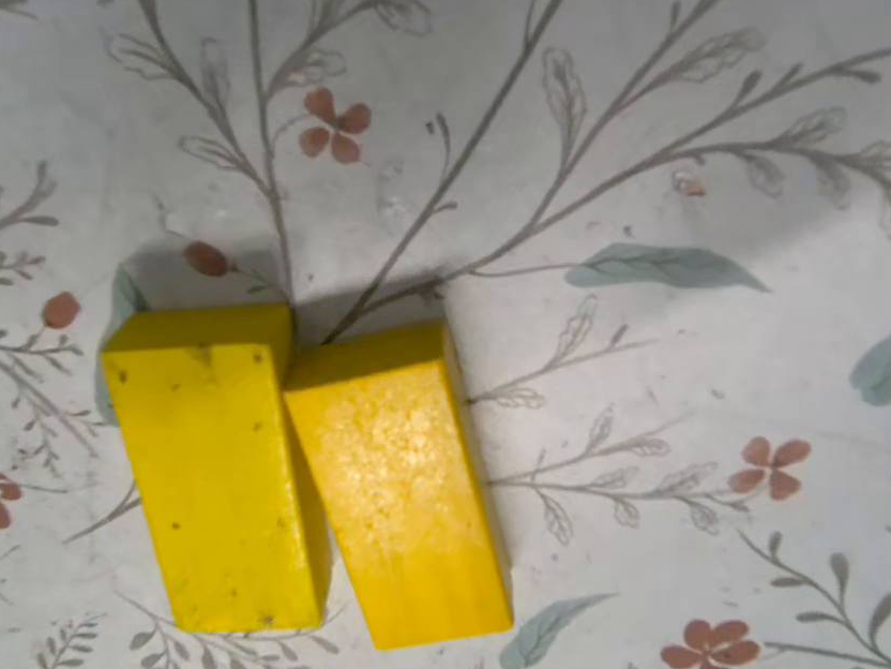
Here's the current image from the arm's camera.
Question: The yellow block located at (377, 402) — how long is it? [mm]
Answer: 60

Question: To pick up the yellow block located at (377, 402), how wide is it across? [mm]
Answer: 29

